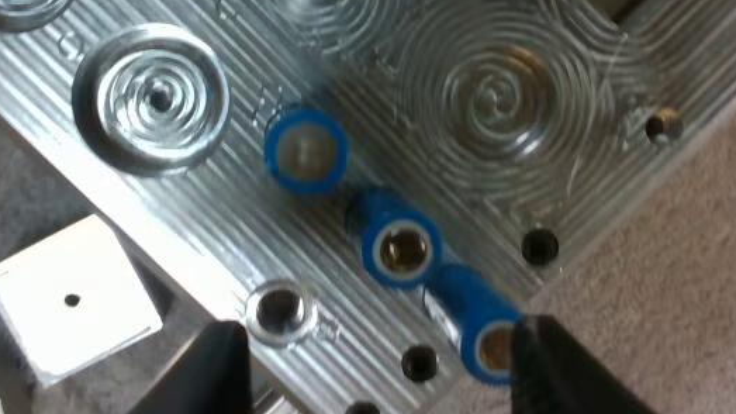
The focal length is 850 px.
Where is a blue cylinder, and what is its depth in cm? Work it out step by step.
Pixel: (400, 240)
Edge pixels: (366, 269), (414, 209)
Size in the image = √((414 - 366)² + (269 - 209)²) = 77 px
True size ≈ 1.7 cm
Depth = focal length × true size / size in the image = 850 × 1.7 / 77 = 18.8 cm
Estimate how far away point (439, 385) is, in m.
0.24
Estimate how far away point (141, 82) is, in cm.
22.6
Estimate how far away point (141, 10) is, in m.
0.22
